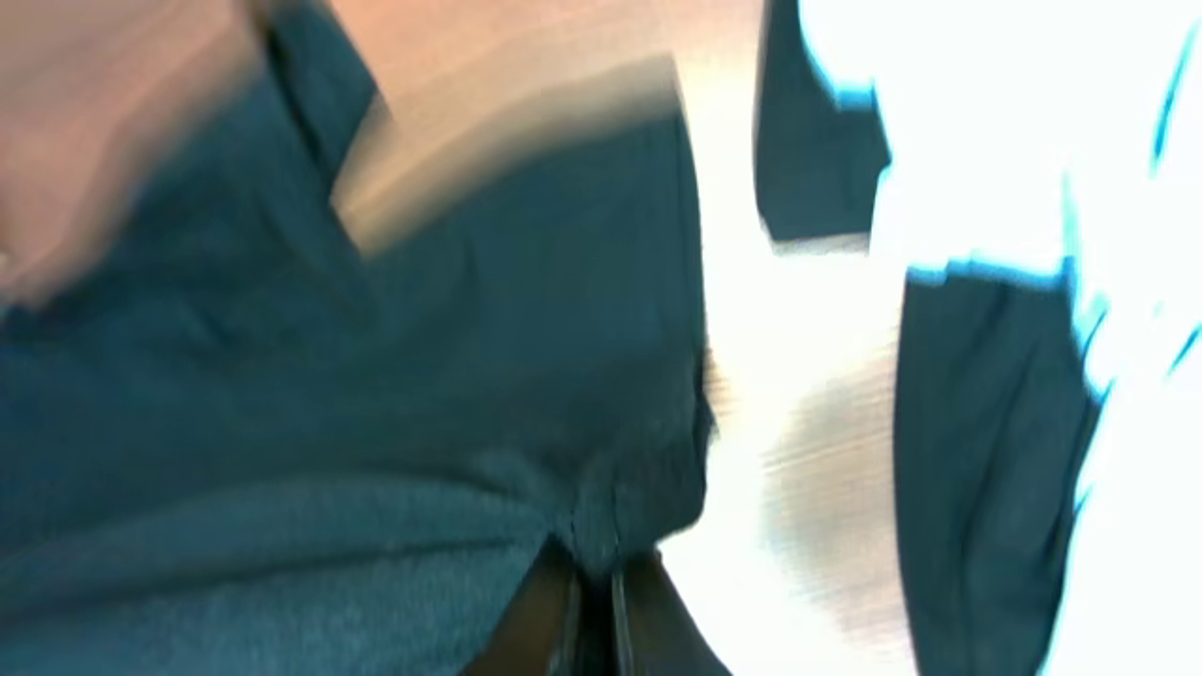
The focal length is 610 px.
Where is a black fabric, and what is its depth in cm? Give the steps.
Position in the image: (819, 141)
Opposite edges: (757, 120), (878, 120)
Apparent size = 878 − 757 = 121 px
True size ≈ 6.5 cm
Depth = focal length × true size ÷ apparent size = 610 × 6.5 ÷ 121 = 32.8 cm
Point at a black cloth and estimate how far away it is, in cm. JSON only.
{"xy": [996, 412], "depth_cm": 32.0}
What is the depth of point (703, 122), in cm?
37.2
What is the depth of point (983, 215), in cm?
31.5
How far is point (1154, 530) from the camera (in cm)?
29.4
